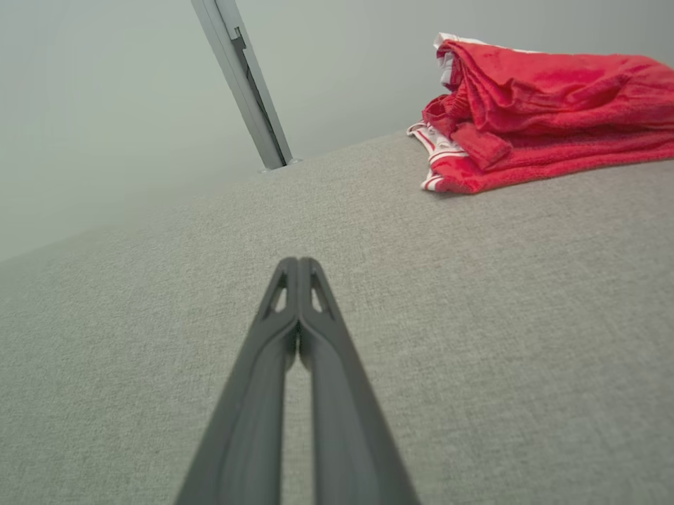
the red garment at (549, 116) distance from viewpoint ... 256 millimetres.
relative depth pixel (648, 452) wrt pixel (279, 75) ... -468 millimetres.
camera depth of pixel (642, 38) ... 613 millimetres.
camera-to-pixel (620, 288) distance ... 189 millimetres.
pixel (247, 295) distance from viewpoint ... 244 millimetres.
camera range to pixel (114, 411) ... 201 millimetres.
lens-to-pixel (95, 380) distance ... 222 millimetres.
